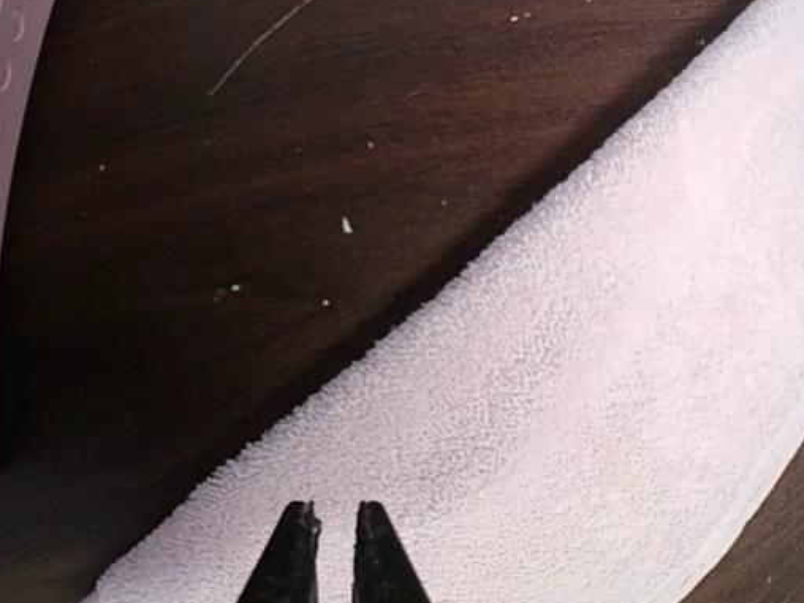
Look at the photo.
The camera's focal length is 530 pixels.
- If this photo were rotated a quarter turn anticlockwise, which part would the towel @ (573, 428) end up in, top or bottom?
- top
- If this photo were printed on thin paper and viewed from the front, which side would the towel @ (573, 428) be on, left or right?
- right
